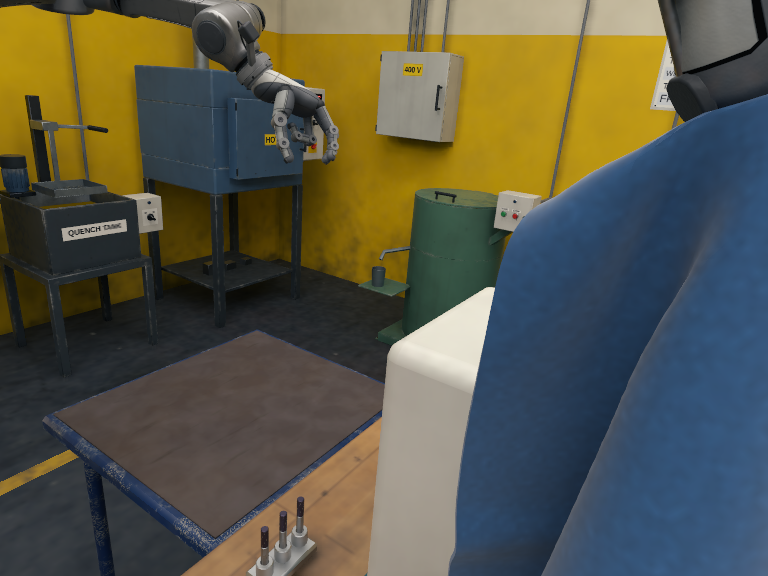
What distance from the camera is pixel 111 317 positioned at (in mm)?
3041

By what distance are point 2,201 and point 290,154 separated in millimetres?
2277

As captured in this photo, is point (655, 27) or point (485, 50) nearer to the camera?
point (655, 27)

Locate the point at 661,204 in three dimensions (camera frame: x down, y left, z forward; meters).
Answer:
(-0.015, -0.049, 0.089)

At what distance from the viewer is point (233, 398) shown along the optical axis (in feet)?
3.196

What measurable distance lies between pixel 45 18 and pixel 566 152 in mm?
2829

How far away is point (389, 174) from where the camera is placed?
3589mm

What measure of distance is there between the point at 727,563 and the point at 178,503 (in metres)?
0.774

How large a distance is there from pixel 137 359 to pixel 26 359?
524mm

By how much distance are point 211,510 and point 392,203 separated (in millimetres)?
3077

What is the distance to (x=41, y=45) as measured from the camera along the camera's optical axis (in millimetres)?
2583

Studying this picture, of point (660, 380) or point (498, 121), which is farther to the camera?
point (498, 121)

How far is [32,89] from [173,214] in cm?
106.6

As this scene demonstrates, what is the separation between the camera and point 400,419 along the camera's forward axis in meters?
0.322

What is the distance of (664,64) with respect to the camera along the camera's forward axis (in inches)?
99.67

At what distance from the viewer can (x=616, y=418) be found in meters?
0.091

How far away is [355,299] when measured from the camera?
367.4 centimetres

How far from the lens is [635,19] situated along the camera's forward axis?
2555 mm

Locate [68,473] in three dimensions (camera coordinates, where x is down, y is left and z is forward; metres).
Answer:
(0.675, 1.148, 1.850)

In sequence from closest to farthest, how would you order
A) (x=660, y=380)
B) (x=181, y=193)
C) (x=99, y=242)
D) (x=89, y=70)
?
(x=660, y=380), (x=99, y=242), (x=89, y=70), (x=181, y=193)

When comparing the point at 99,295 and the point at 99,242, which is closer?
the point at 99,242

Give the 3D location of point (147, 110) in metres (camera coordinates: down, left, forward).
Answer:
(-1.024, 1.365, 2.934)

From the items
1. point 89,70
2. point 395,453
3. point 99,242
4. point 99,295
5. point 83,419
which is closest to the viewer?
point 395,453
